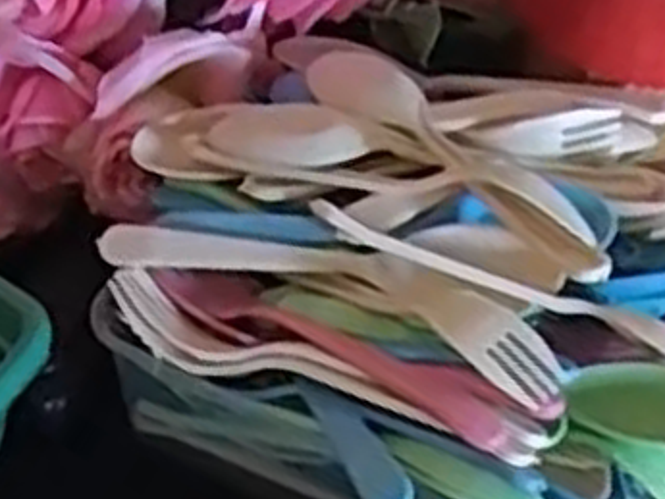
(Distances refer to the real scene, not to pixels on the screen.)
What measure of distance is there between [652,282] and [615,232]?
0.022 metres

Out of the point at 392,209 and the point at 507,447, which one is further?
the point at 392,209

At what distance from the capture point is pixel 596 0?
54.3 centimetres

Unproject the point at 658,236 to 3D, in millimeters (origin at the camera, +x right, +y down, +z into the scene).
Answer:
(115, -5, 514)

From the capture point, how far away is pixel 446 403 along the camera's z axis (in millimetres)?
447

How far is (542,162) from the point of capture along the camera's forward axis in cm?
51.6

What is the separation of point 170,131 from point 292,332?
9.2 centimetres

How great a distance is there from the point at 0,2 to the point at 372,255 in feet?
0.556

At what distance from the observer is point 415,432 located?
17.78 inches

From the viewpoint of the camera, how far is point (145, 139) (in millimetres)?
525

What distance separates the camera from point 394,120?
518mm

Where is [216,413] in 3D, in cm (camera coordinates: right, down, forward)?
(-4.2, 6.0, 51.5)

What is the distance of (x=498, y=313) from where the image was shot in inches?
18.03

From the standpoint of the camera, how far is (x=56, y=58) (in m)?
0.541

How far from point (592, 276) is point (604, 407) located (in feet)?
0.141

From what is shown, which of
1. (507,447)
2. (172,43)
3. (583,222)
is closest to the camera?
(507,447)

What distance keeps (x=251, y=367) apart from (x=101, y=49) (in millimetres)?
170

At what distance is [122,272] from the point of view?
0.487m

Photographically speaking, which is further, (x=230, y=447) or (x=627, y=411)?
(x=230, y=447)

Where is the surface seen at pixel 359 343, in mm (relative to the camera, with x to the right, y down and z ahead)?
(9, 32, 479)

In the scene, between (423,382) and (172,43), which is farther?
(172,43)

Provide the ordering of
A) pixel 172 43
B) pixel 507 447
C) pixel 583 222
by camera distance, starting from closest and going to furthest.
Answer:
pixel 507 447, pixel 583 222, pixel 172 43

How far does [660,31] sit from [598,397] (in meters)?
0.153
